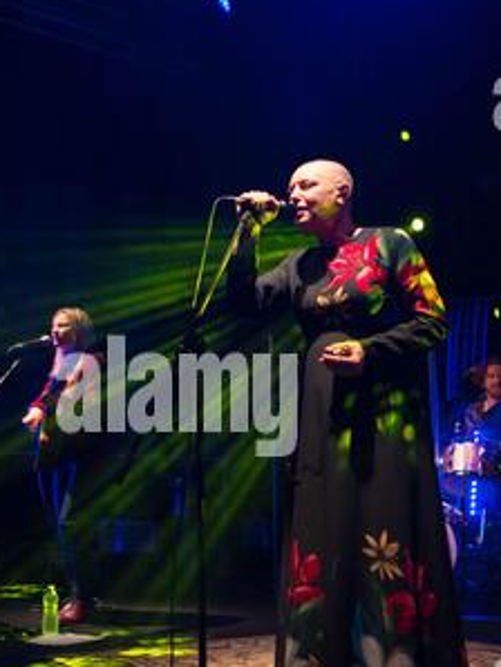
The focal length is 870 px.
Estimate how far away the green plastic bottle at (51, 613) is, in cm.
502.7
